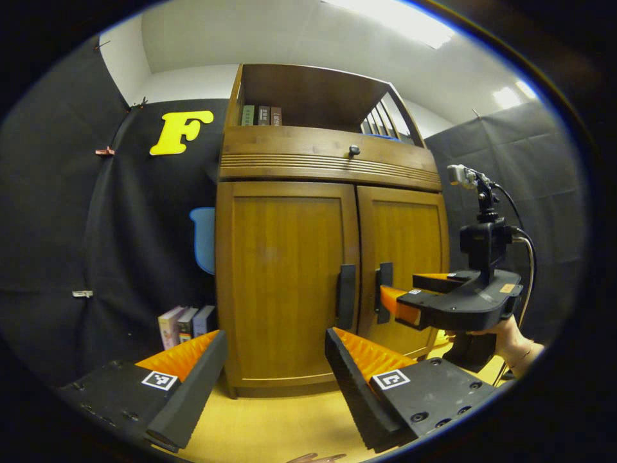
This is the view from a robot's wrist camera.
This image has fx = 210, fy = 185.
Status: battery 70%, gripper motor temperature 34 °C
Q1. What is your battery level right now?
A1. My battery level is 70%.

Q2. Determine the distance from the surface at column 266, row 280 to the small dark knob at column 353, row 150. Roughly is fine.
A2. 15 inches.

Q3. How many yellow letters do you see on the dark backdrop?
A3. One

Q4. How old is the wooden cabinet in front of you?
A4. I can't tell the cabinet's age from the photo.

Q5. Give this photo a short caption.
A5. Two grippers facing a wooden cabinet

